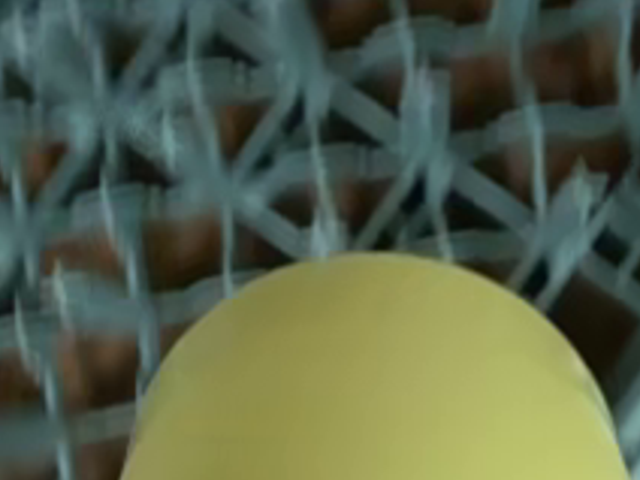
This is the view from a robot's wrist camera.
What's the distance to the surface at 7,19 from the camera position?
Around 374 mm.
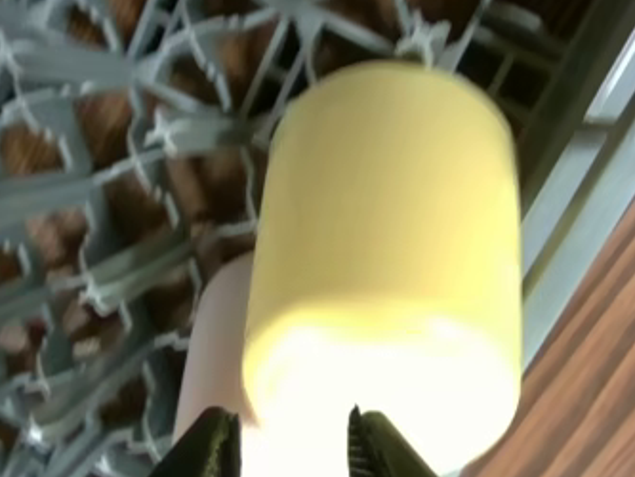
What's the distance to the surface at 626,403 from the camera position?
Around 264 mm.
